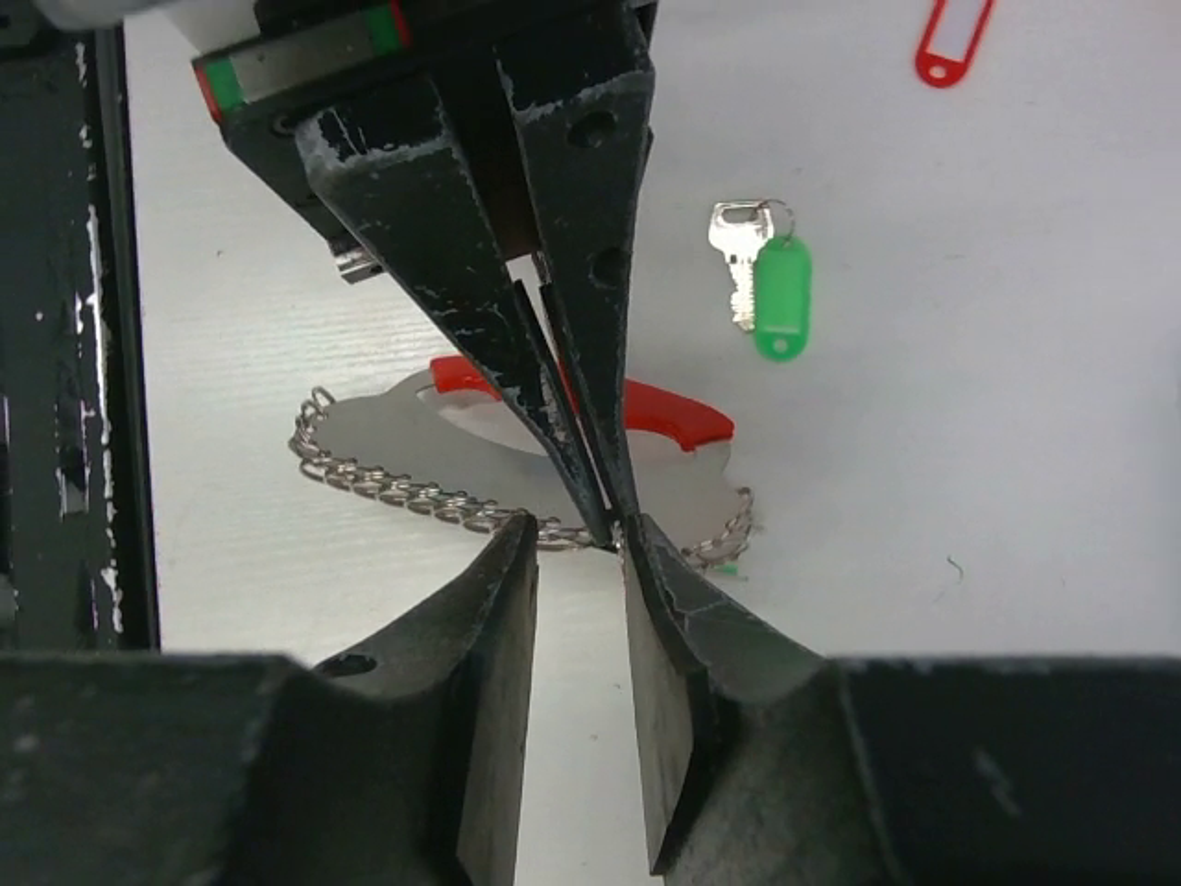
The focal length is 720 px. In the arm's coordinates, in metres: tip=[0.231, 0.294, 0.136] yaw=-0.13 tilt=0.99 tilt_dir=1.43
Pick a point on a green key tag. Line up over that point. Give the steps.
Green key tag: at (785, 259)
Going straight down, the gripper lands at: (580, 525)
Error right in the image ≈ 0.079 m
Error up in the image ≈ 0.101 m
Image right, in the arm's axes = (cos(yaw), sin(yaw)) = (cos(-0.13), sin(-0.13)) = (0.992, -0.130)
Image up, in the arm's axes = (-sin(yaw), cos(yaw)) = (0.130, 0.992)
Move = error right * image right + error up * image up = 0.079 * (0.992, -0.130) + 0.101 * (0.130, 0.992) = (0.091, 0.090) m
Goal = tip + move = (0.231, 0.294) + (0.091, 0.090) = (0.322, 0.384) m
Distance to move = sqrt(0.091^2 + 0.090^2) = 0.128 m
Lined up before the move (within 0.02 m)? 0.128 >= 0.02, so no
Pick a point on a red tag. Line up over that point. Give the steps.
Red tag: at (962, 32)
Going straight down, the gripper lands at: (580, 525)
Error right in the image ≈ 0.155 m
Error up in the image ≈ 0.198 m
Image right, in the arm's axes = (cos(yaw), sin(yaw)) = (cos(-0.13), sin(-0.13)) = (0.992, -0.130)
Image up, in the arm's axes = (-sin(yaw), cos(yaw)) = (0.130, 0.992)
Move = error right * image right + error up * image up = 0.155 * (0.992, -0.130) + 0.198 * (0.130, 0.992) = (0.180, 0.176) m
Goal = tip + move = (0.231, 0.294) + (0.180, 0.176) = (0.411, 0.470) m
Distance to move = sqrt(0.180^2 + 0.176^2) = 0.252 m
Lined up before the move (within 0.02 m)? 0.252 >= 0.02, so no
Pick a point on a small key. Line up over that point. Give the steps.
Small key: at (740, 222)
Going straight down, the gripper lands at: (580, 525)
Error right in the image ≈ 0.063 m
Error up in the image ≈ 0.118 m
Image right, in the arm's axes = (cos(yaw), sin(yaw)) = (cos(-0.13), sin(-0.13)) = (0.992, -0.130)
Image up, in the arm's axes = (-sin(yaw), cos(yaw)) = (0.130, 0.992)
Move = error right * image right + error up * image up = 0.063 * (0.992, -0.130) + 0.118 * (0.130, 0.992) = (0.078, 0.109) m
Goal = tip + move = (0.231, 0.294) + (0.078, 0.109) = (0.309, 0.403) m
Distance to move = sqrt(0.078^2 + 0.109^2) = 0.134 m
Lined up before the move (within 0.02 m)? 0.134 >= 0.02, so no
